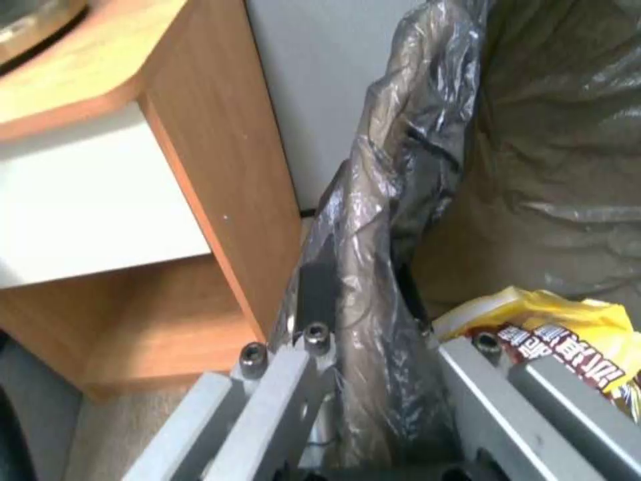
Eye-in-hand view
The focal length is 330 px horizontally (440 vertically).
point <148, 311> z distance from camera (mm) = 661
lens-to-point <317, 109> distance (mm) = 584
depth to point <103, 421> (mm) = 632
